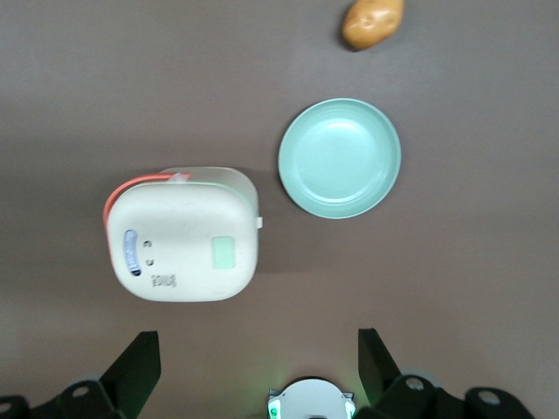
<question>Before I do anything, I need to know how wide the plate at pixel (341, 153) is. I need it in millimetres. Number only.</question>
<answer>200</answer>
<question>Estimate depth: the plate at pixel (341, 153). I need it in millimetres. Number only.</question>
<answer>568</answer>
